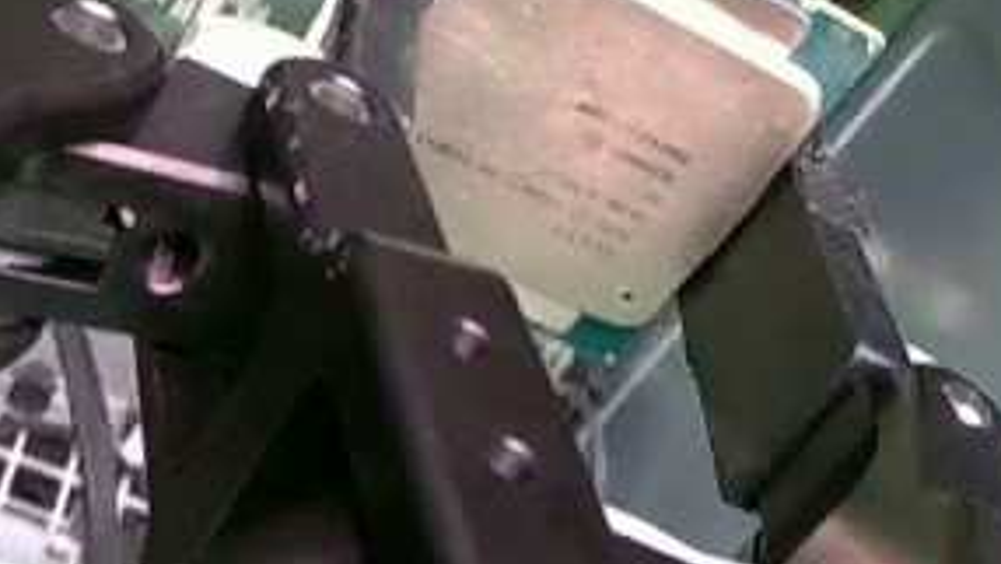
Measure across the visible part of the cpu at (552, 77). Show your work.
Actual size: about 4.2 cm
Endpoints: (425, 5), (757, 194)
Size in pixels = sqrt((757 - 425)^2 + (194 - 5)^2) = 382 px
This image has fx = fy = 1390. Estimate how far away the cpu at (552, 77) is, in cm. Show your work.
Depth = focal length * actual size / size in pixels = 1390 * 4.2 / 382 = 15.3 cm
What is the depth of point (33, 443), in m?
0.281
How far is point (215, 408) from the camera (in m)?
0.108
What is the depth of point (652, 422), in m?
0.296
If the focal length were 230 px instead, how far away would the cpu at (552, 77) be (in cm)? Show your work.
Depth = focal length * actual size / size in pixels = 230 * 4.2 / 382 = 2.5 cm
